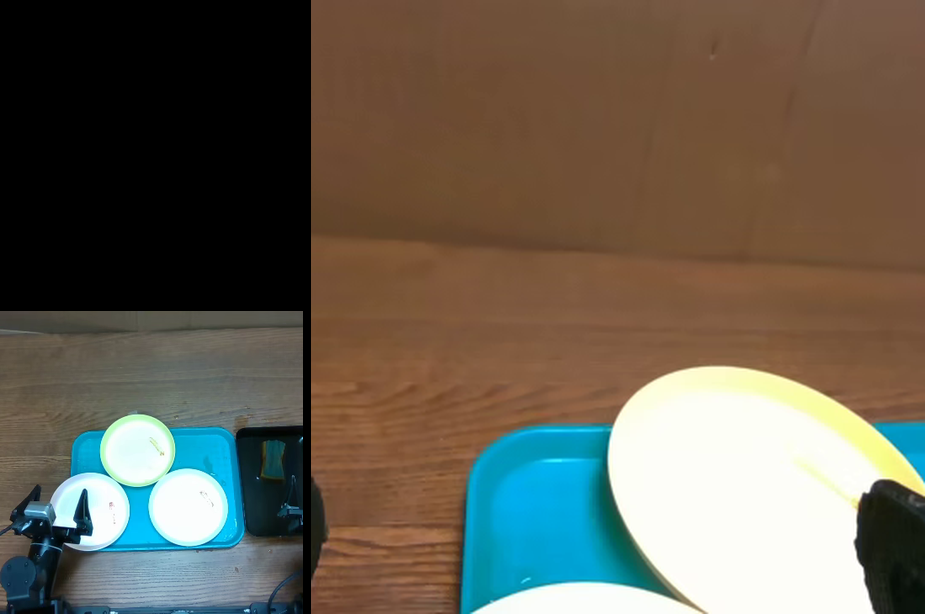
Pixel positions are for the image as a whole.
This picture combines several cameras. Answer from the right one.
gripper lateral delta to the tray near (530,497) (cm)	3.4 to the left
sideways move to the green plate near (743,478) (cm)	9.3 to the right
